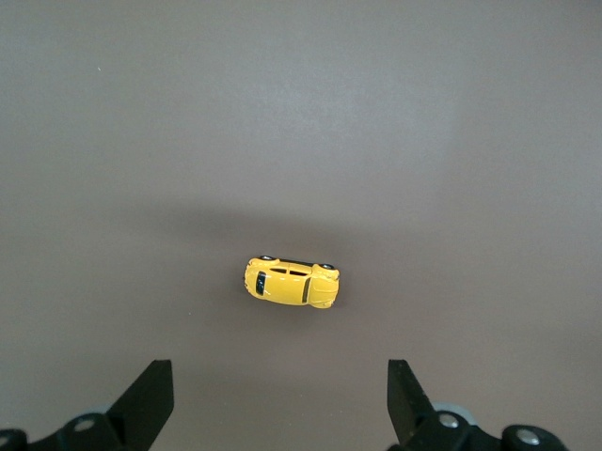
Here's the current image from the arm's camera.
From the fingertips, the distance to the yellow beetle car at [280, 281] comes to 22.1 centimetres.
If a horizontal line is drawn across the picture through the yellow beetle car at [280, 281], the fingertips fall below it.
